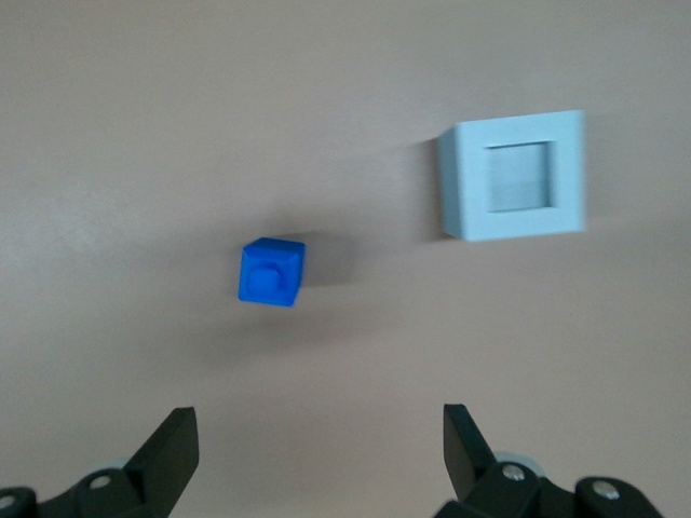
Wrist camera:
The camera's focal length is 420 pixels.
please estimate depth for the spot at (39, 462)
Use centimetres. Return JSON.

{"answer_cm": 43.9}

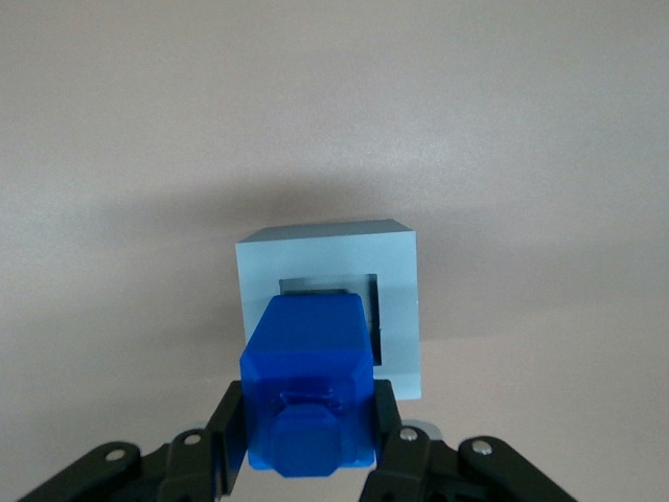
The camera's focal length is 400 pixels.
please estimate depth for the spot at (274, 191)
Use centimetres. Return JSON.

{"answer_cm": 27.7}

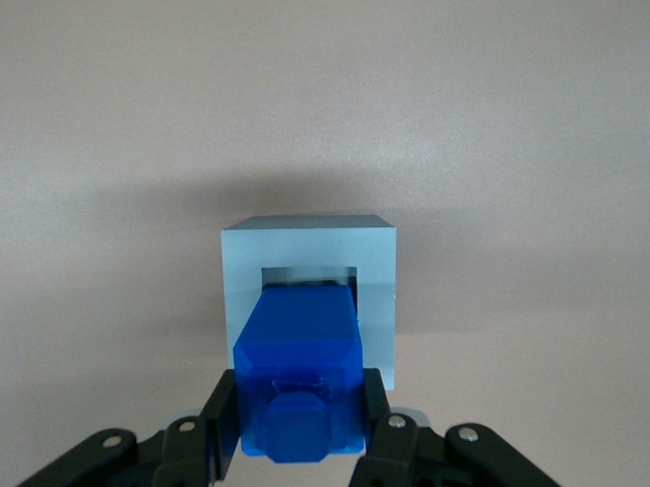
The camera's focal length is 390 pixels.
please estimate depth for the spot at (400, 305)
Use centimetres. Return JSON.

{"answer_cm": 28.9}

